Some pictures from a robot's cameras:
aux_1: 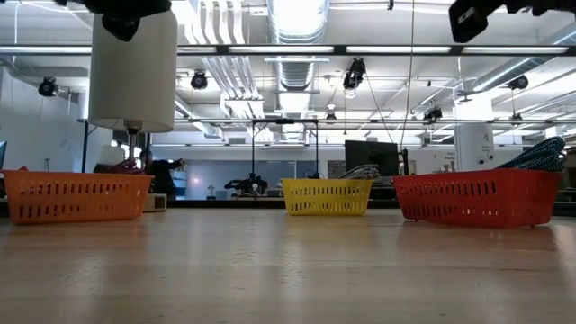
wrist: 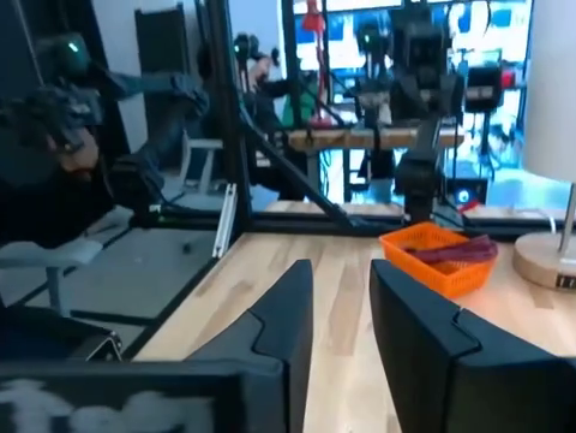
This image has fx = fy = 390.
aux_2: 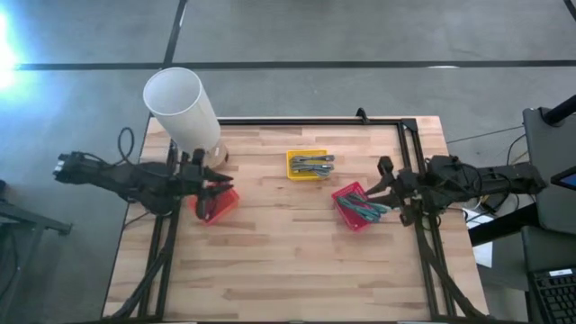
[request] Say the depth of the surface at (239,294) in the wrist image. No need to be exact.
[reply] 622 millimeters.
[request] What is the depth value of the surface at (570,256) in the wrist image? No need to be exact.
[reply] 577 millimeters.
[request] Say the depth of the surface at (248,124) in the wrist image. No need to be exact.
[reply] 760 millimeters.
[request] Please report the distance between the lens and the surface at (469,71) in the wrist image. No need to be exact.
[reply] 479 millimeters.
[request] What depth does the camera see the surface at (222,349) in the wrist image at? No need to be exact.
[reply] 62 millimeters.
